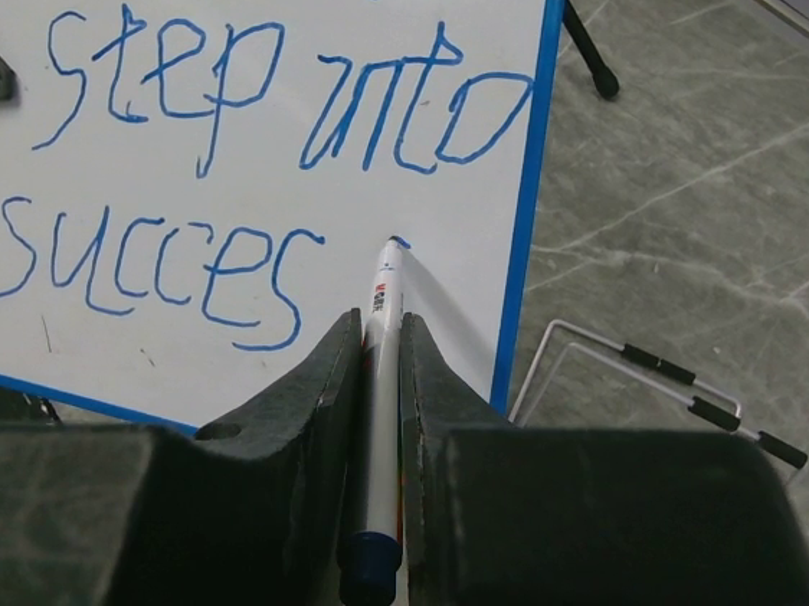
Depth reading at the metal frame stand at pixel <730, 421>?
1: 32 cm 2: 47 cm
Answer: 1
